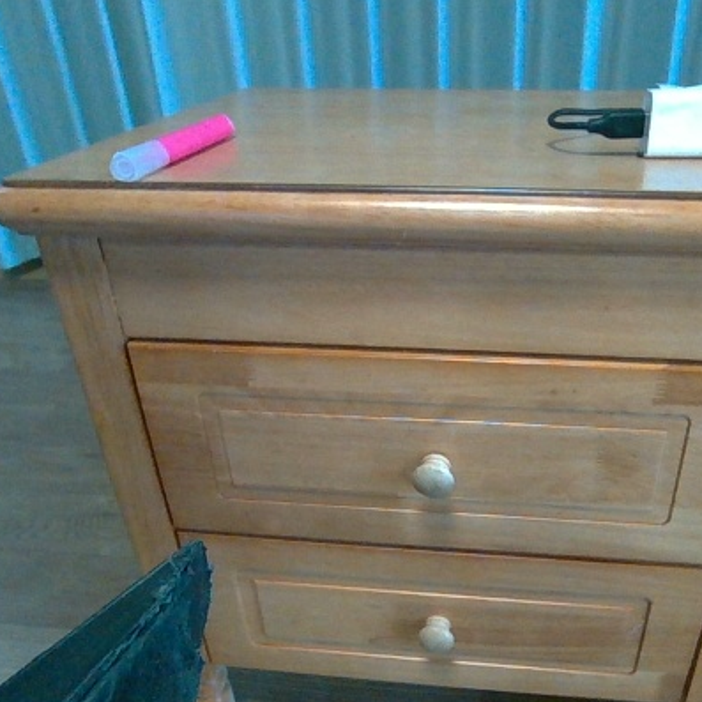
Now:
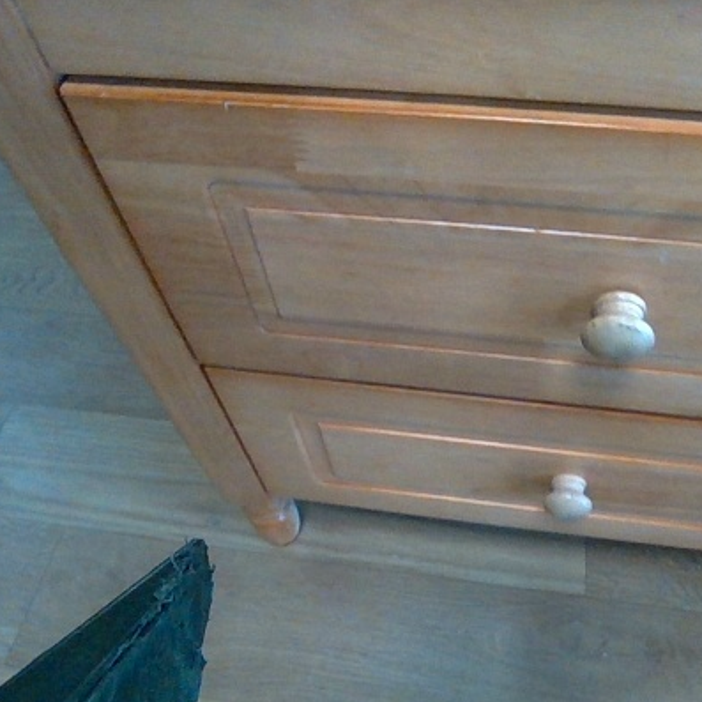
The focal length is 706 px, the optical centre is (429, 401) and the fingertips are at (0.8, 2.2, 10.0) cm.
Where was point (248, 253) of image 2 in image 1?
[217, 439]
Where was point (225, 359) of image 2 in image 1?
[192, 523]
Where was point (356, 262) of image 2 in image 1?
[280, 443]
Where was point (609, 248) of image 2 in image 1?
[422, 427]
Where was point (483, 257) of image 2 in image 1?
[354, 435]
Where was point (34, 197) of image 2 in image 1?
[94, 407]
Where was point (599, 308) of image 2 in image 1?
[421, 463]
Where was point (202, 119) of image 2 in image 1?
[200, 358]
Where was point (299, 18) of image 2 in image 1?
[254, 309]
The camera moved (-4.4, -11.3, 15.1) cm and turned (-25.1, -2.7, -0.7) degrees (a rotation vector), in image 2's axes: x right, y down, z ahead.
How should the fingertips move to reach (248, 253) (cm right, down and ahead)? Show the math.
Match in image 1: (217, 439)
Lens distortion: small
Corrected for the turn = (217, 439) rotated by (25.1, 2.7, 0.7) degrees = (240, 114)
Shift in y = 114 - 253 = -139 px
Pixels from centre = 114 - 401 = -287 px
Depth = (focal length * move down - pixels from centre * move ahead) / shift = (706 * (-11.3) - (-287) * 15.1) / (-139) = (-7977.8 - (-4333.7)) / (-139) = -3644.1 / (-139) = 26.2 cm
Right of the camera = (x - centre x) * depth / focal length = (248 - 429) * 26.2 / 706 = -6.7 cm
Down from the camera = (y - centre y) * depth / focal length = (253 - 401) * 26.2 / 706 = -5.5 cm
From the fingertips = (right, down, depth) - fingertips = (-6.7, -5.5, 26.2) - (0.8, 2.2, 10.0) = (-7.5, -7.7, 16.2) cm
If I closed now, would that point be between the fingertips? no
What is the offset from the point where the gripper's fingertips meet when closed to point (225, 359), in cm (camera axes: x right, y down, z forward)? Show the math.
Match in image 1: (192, 523)
Lens distortion: small
Corrected for the turn = (192, 523) rotated by (25.1, 2.7, 0.7) degrees = (225, 206)
Shift in y = 206 - 359 = -153 px
Pixels from centre = 206 - 401 = -195 px
Depth = (focal length * move down - pixels from centre * move ahead) / shift = (706 * (-11.3) - (-195) * 15.1) / (-153) = (-7977.8 - (-2944.5)) / (-153) = -5033.3 / (-153) = 32.9 cm
Right of the camera = (x - centre x) * depth / focal length = (225 - 429) * 32.9 / 706 = -9.5 cm
Down from the camera = (y - centre y) * depth / focal length = (359 - 401) * 32.9 / 706 = -2.0 cm
From the fingertips = (right, down, depth) - fingertips = (-9.5, -2.0, 32.9) - (0.8, 2.2, 10.0) = (-10.3, -4.2, 22.9) cm
If I closed now, would that point be between the fingertips? no
